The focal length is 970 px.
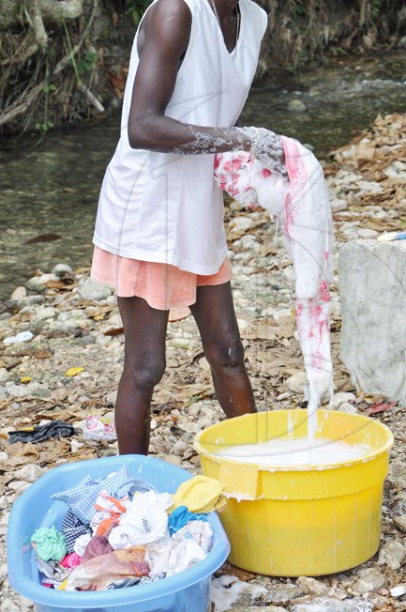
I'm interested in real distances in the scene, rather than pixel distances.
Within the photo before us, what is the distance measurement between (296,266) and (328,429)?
1.55ft

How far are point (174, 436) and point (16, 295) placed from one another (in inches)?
74.4

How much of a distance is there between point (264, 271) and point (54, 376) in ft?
4.10

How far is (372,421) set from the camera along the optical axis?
2.48 meters

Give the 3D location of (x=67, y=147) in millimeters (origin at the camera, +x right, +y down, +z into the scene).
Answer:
(-1010, -1173, 7215)

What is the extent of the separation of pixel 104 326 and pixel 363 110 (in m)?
4.61

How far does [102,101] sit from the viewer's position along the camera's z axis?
788cm

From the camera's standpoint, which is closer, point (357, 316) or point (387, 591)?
point (387, 591)

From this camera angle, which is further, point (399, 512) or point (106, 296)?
point (106, 296)

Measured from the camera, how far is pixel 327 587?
7.63 feet

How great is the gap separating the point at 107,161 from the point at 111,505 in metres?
4.86

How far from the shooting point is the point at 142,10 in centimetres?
793

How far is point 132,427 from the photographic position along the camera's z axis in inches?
101

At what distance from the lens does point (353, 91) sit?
8607 mm

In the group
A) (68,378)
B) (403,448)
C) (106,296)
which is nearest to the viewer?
(403,448)

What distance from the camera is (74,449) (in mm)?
3100

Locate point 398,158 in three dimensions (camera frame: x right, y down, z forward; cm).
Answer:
(127, -96, 626)

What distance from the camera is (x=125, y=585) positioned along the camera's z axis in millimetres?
2064

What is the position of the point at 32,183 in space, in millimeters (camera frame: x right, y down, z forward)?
(-1147, -823, 6543)

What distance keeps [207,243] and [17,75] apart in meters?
5.09

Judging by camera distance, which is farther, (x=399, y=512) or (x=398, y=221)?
(x=398, y=221)

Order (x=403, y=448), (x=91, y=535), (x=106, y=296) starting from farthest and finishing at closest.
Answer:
(x=106, y=296) → (x=403, y=448) → (x=91, y=535)

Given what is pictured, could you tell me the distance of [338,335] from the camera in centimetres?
378
